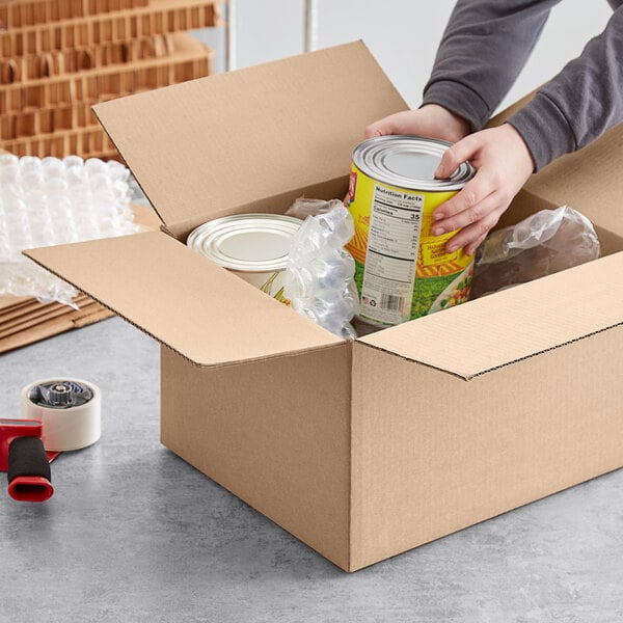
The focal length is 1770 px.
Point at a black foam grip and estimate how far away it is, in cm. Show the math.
Location: (27, 458)
Edge pixels: (8, 447), (50, 473)
Apparent span = √((50 − 8)² + (473 − 447)²) = 49 px
True span ≈ 6.2 cm
Depth = focal length × true span ÷ apparent span = 1770 × 6.2 ÷ 49 = 224.0 cm
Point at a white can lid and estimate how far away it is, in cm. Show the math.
Location: (246, 241)
Edge pixels: (186, 243), (291, 240)
Apparent span = √((291 − 186)² + (243 − 240)²) = 105 px
True span ≈ 13.5 cm
Depth = focal length × true span ÷ apparent span = 1770 × 13.5 ÷ 105 = 227.6 cm
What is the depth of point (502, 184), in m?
2.230
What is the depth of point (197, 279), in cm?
209.8
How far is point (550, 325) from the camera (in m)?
2.004
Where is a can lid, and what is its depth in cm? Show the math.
Location: (409, 163)
Edge pixels: (353, 152), (473, 174)
Apparent span = √((473 − 353)² + (174 − 152)²) = 122 px
True span ≈ 15.7 cm
Depth = focal length × true span ÷ apparent span = 1770 × 15.7 ÷ 122 = 227.8 cm
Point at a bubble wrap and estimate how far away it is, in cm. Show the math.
Location: (324, 271)
Edge pixels: (321, 214), (328, 330)
Apparent span = √((328 − 321)² + (330 − 214)²) = 116 px
True span ≈ 14.7 cm
Depth = focal length × true span ÷ apparent span = 1770 × 14.7 ÷ 116 = 224.3 cm
